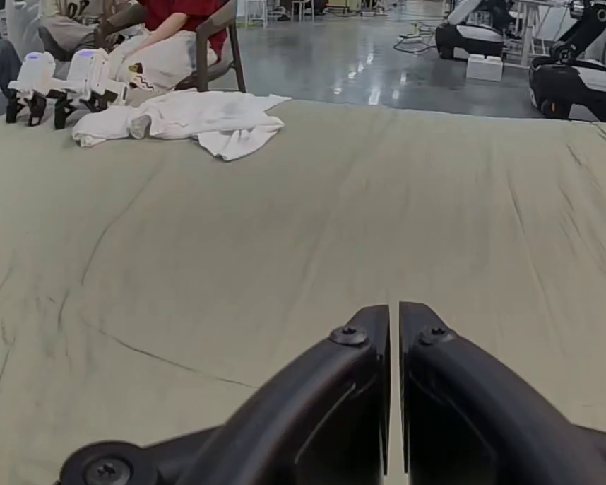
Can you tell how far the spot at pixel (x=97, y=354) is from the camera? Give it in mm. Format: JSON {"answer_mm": 371}
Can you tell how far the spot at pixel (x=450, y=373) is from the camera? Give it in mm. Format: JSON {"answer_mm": 74}
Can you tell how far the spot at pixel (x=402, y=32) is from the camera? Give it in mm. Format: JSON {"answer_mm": 4842}
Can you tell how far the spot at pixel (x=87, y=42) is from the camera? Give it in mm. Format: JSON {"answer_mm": 1682}
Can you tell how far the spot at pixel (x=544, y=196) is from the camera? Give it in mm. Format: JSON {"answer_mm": 547}
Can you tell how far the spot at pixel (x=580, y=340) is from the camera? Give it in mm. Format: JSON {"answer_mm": 334}
